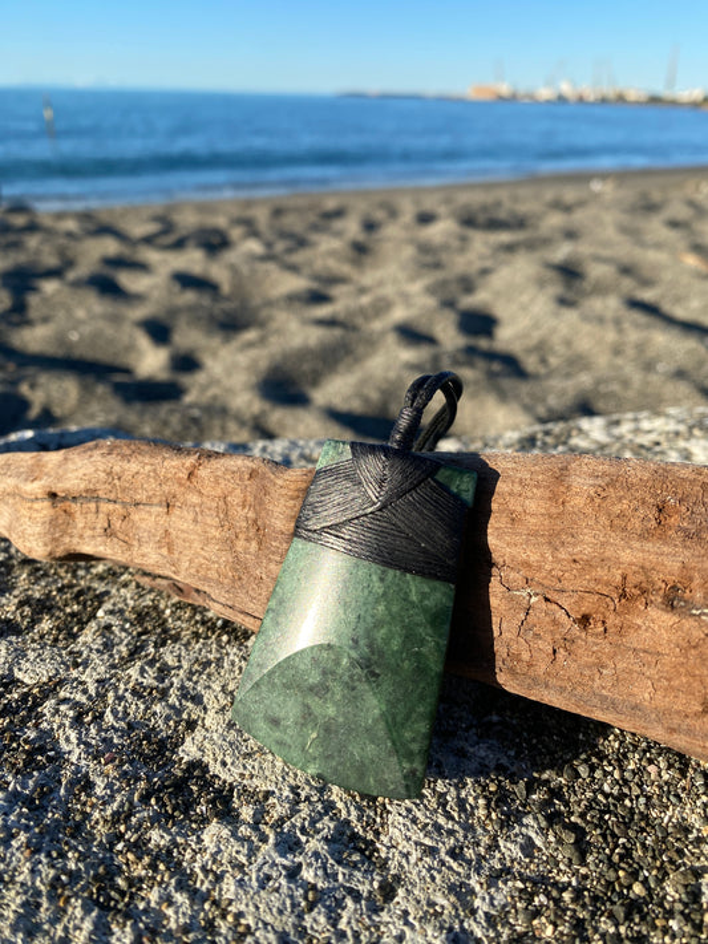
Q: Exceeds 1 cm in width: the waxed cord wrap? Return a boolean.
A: true
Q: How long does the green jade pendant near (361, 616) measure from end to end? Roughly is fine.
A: 7 cm
